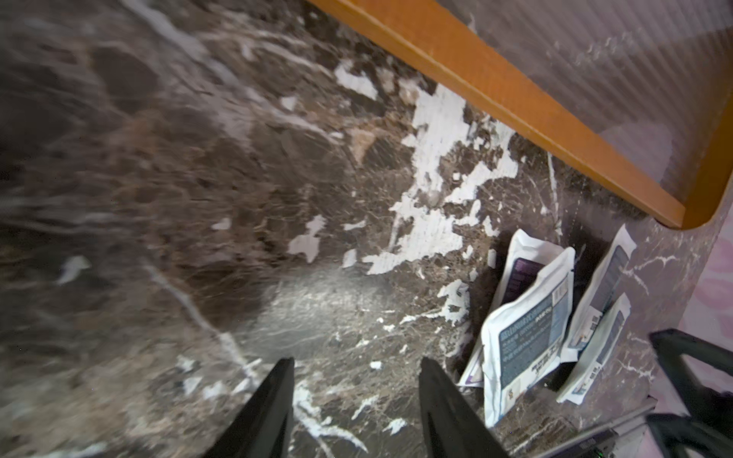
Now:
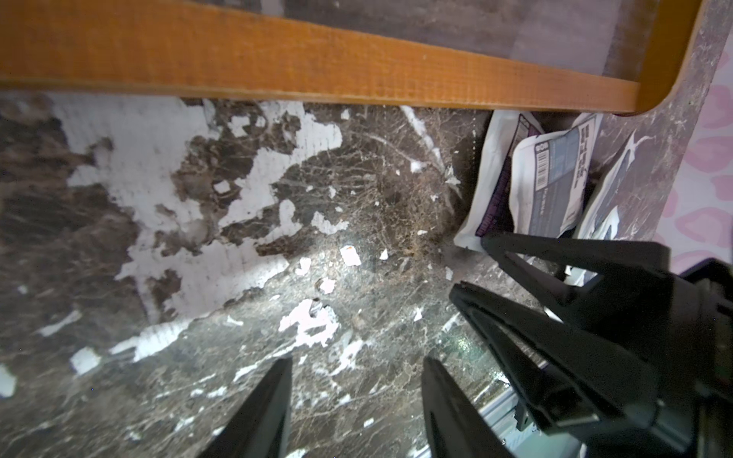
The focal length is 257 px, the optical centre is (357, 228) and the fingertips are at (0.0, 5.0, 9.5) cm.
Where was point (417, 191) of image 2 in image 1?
[539, 228]
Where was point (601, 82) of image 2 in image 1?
[665, 195]
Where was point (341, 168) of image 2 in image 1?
[509, 192]
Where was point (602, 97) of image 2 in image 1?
[665, 206]
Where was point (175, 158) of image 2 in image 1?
[446, 148]
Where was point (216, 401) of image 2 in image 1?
[384, 335]
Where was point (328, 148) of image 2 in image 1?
[508, 176]
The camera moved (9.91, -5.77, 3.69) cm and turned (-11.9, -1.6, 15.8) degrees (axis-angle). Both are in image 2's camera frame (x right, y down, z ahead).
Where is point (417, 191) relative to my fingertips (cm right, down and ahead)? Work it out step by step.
Match in image 1: (539, 228)
Lens distortion: small
Without the rotation = (539, 228) rotated by (11.9, 1.6, -15.8) degrees = (543, 119)
Disparity in x = 543 - 417 = 126 px
Pixels from centre = 543 - 357 = 186 px
Depth = (focal length * move right - pixels from centre * move ahead) / disparity = (257 * 9.91 - 186 * 3.69) / 126 = (2546.87 - 686.34) / 126 = 1860.53 / 126 = 14.8 cm
Right of the camera = (x - centre x) * depth / focal length = (417 - 357) * 14.8 / 257 = 3.5 cm
Down from the camera = (y - centre y) * depth / focal length = (191 - 228) * 14.8 / 257 = -2.1 cm
From the fingertips = (right, down, depth) - fingertips = (3.5, -2.1, 14.8) - (0.0, 5.0, 9.5) = (3.5, -7.1, 5.3) cm
Would the fingertips close on that exact spot? no
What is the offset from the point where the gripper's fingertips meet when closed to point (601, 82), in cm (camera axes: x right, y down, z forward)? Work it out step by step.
Match in image 1: (665, 195)
Lens distortion: small
Without the rotation = (665, 195) rotated by (11.9, 1.6, -15.8) degrees = (681, 40)
Disparity in x = 681 - 601 = 80 px
Pixels from centre = 681 - 357 = 324 px
Depth = (focal length * move right - pixels from centre * move ahead) / disparity = (257 * 9.91 - 324 * 3.69) / 80 = (2546.87 - 1195.56) / 80 = 1351.31 / 80 = 16.9 cm
Right of the camera ≈ 16.1 cm
Down from the camera ≈ -9.0 cm
From the fingertips = (right, down, depth) - fingertips = (16.1, -9.0, 16.9) - (0.0, 5.0, 9.5) = (16.1, -14.0, 7.4) cm
Would the fingertips close on that exact spot? no
